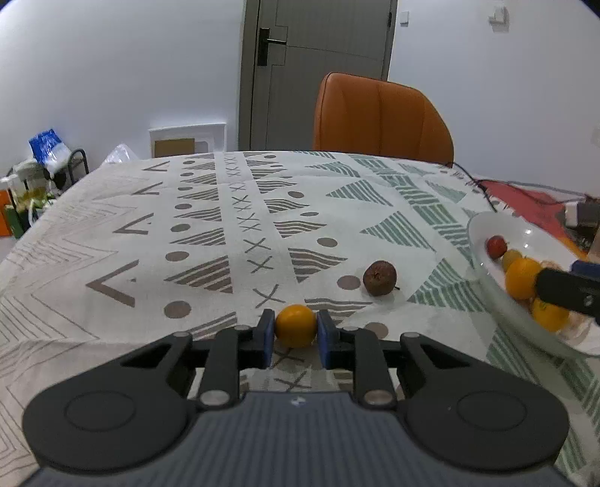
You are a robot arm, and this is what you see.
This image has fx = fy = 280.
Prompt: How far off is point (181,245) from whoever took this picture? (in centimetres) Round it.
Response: The z-distance from the camera to point (181,245) is 21 centimetres.

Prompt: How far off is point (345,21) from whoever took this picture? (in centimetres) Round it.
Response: The z-distance from the camera to point (345,21) is 118 centimetres.

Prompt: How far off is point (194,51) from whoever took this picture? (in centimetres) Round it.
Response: The z-distance from the camera to point (194,51) is 114 centimetres.

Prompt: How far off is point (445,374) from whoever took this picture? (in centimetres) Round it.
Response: The z-distance from the camera to point (445,374) is 6 centimetres.

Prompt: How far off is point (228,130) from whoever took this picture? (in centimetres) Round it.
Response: The z-distance from the camera to point (228,130) is 145 centimetres.

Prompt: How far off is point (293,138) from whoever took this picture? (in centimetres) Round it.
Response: The z-distance from the camera to point (293,138) is 157 centimetres.

